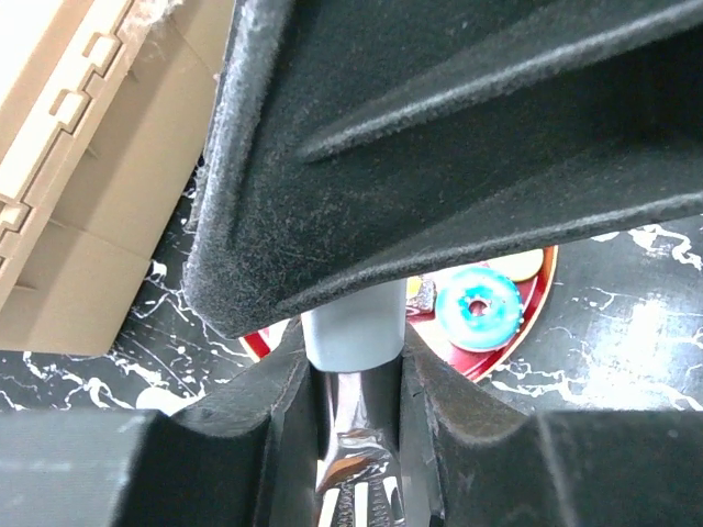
Of the two, the point at [681, 238] and the point at [471, 88], the one nearest the camera is the point at [471, 88].
The camera sees the point at [116, 36] at a depth of 35.5 cm.
The point at [181, 32] lies at a distance from the point at [471, 88] of about 45.4 cm.
The vector from the point at [681, 238] to the point at [116, 36] has a length of 46.5 cm.
Measured from the camera, the point at [374, 278] is 7.3 cm away.
From the viewpoint of this photo, the point at [316, 179] is 6.4 cm away.
In the comparison between the point at [181, 32] and the point at [272, 300], the closer to the camera is the point at [272, 300].
Measured point to point, the point at [272, 300] and the point at [374, 278] are 1.6 cm apart.
